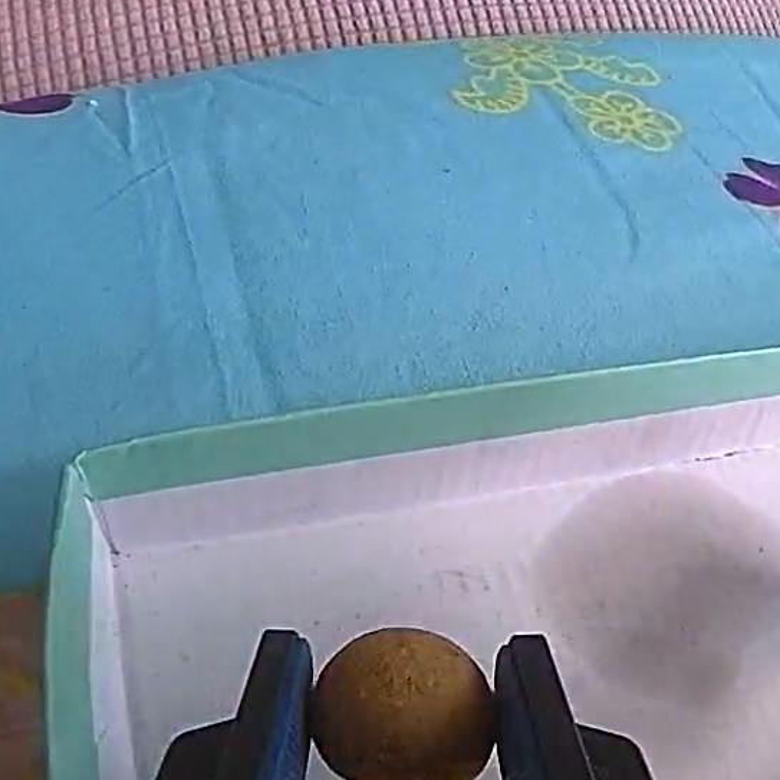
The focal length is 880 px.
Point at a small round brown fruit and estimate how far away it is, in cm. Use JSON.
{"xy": [405, 713], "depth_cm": 10.3}
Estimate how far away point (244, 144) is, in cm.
24.0
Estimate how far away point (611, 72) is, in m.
0.29
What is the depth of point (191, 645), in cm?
14.9
